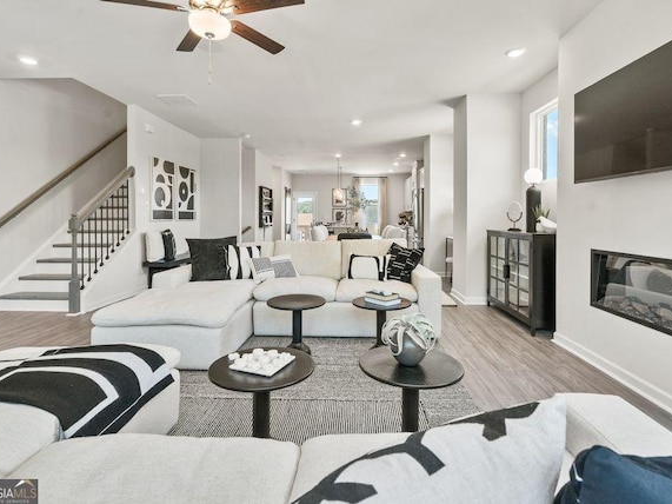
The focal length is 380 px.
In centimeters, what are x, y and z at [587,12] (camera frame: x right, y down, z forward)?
(197, -187, 291)

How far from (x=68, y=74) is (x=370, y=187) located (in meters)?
9.48

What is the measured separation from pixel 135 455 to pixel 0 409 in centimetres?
56

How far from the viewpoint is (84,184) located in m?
5.98

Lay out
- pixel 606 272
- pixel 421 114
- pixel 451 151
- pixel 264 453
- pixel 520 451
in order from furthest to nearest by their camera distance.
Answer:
pixel 451 151, pixel 421 114, pixel 606 272, pixel 264 453, pixel 520 451

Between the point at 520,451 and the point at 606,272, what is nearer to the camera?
the point at 520,451

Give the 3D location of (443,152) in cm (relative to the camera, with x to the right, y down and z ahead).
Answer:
(198, -183, 690)

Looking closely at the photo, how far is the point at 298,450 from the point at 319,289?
8.48 feet

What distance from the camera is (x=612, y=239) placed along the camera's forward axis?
2.68 m

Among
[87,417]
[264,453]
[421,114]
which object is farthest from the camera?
[421,114]

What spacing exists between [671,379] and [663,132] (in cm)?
144

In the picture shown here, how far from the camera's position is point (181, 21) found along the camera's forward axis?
10.1ft

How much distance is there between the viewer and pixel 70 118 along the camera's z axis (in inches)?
220

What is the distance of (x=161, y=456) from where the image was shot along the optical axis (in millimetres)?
957

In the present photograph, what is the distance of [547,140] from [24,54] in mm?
5641

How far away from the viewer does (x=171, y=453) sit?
3.17 ft

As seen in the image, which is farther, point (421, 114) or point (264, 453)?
point (421, 114)

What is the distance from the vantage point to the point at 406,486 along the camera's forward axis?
1.71 feet

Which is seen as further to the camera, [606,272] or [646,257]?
[606,272]

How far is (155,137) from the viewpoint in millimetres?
5880

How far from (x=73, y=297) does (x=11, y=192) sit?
1.67 meters

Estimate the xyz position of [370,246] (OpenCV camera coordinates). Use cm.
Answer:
(40, -6, 434)

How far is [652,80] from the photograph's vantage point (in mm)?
2224
